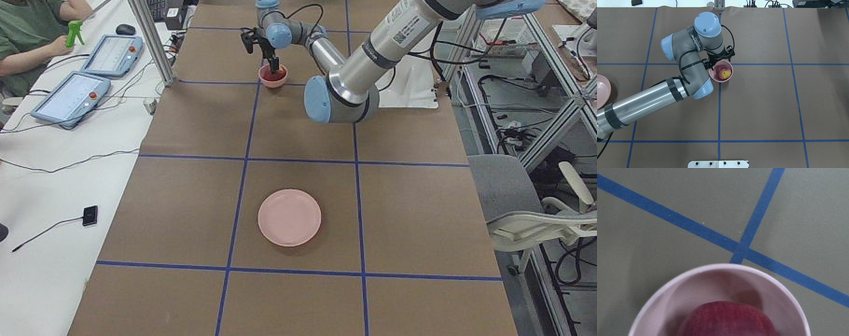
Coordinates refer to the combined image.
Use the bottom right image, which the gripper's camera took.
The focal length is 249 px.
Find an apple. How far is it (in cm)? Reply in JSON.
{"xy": [727, 326], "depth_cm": 15.8}
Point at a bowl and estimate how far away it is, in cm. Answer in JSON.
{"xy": [656, 307], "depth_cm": 18.5}
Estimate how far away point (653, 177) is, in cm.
20.5
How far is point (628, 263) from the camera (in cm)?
20.4
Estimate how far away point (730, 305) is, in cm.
17.3
